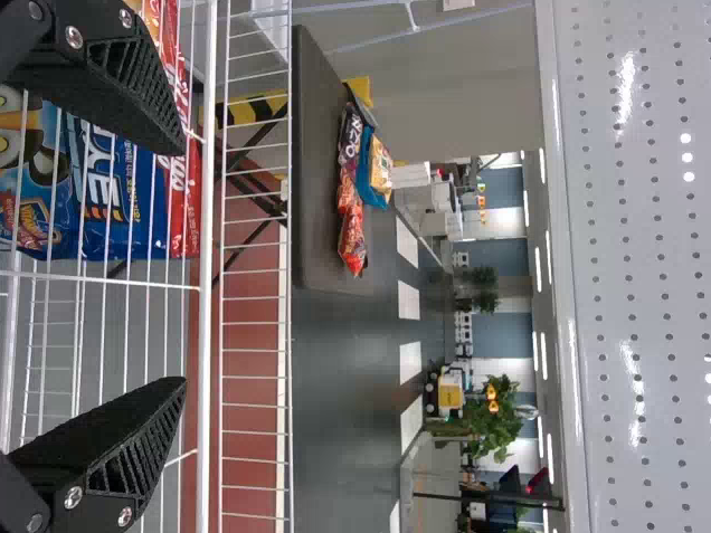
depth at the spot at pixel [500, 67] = 160.2 cm
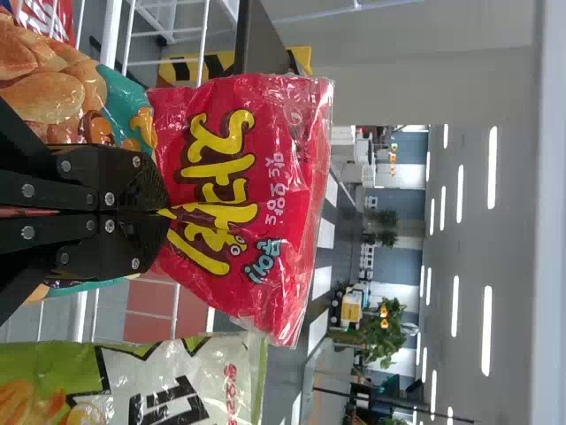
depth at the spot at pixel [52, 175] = 10.9 cm
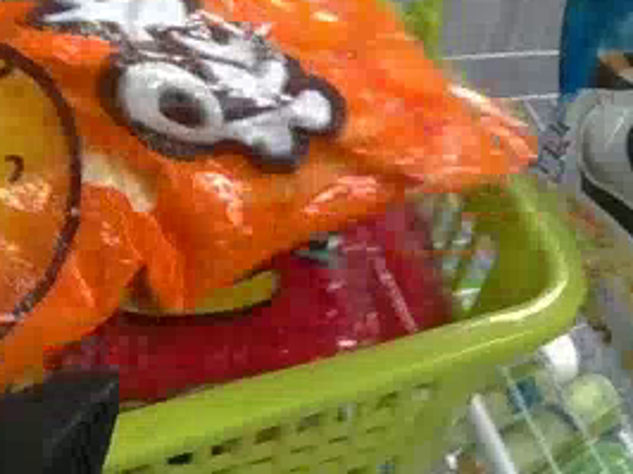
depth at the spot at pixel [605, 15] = 49.0 cm
